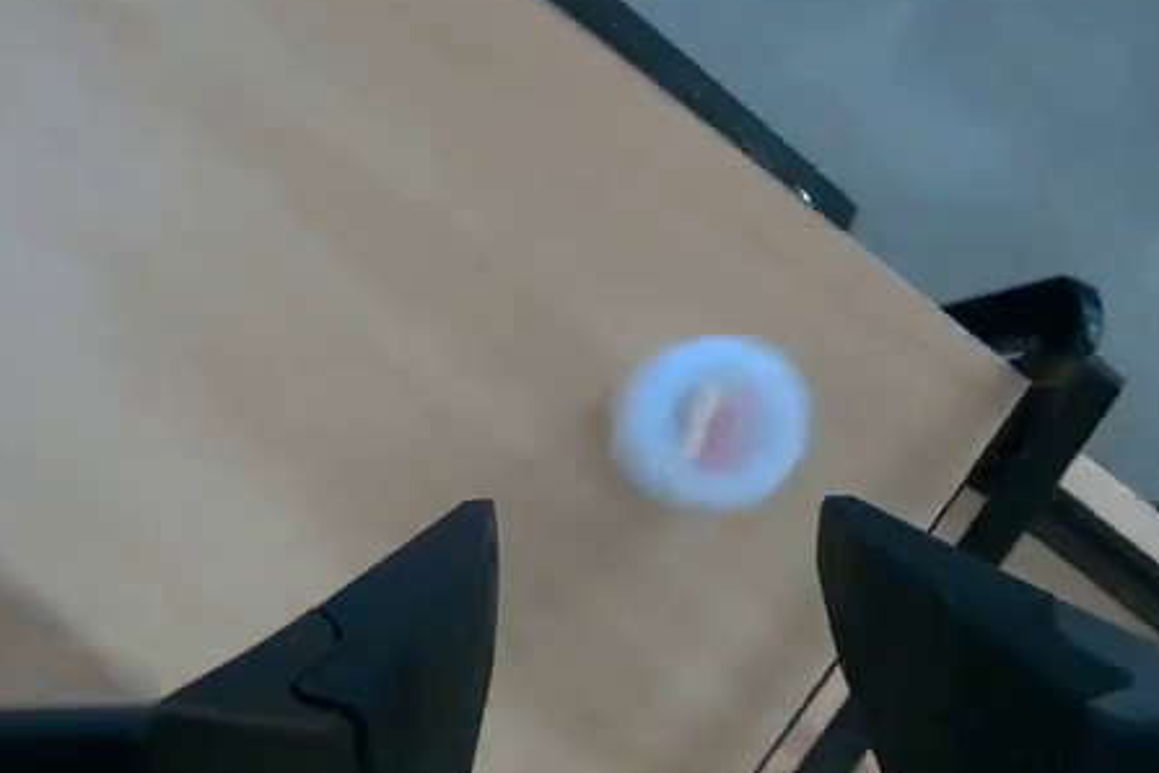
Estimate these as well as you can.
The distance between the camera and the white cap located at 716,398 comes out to 21.6 cm.
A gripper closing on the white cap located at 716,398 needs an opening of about 5.0 cm.
